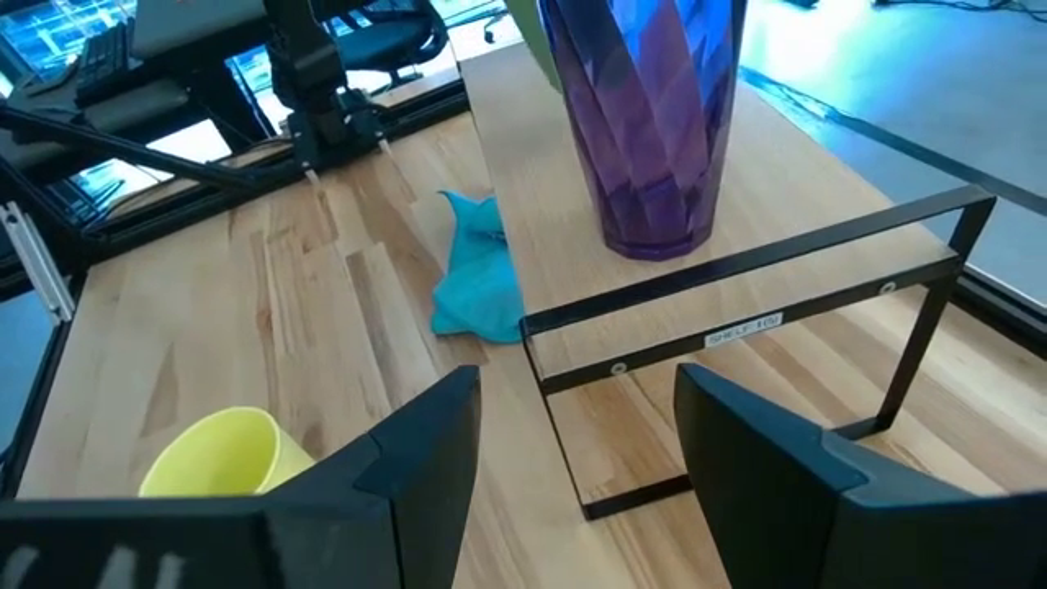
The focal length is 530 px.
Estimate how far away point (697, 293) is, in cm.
25.6
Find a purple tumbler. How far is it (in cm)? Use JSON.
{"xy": [645, 51], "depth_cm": 19.6}
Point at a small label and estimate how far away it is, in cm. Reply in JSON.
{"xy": [761, 324], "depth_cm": 24.3}
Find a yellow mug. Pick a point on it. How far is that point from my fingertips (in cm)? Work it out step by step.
Where the fingertips would meet: pixel (584, 386), depth: about 10.9 cm
Yellow mug: pixel (234, 455), depth: about 35.3 cm
Ahead = object depth - fingertip depth = 35.3 - 10.9 = 24.4 cm
Right of the fingertips: about -21.0 cm
Down from the fingertips: about 8.8 cm
Distance = sqrt(ahead^2 + right^2 + down^2) = sqrt(24.4^2 + (-21.0)^2 + 8.8^2) = 33.4 cm
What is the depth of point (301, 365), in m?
0.490
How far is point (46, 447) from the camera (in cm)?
48.3
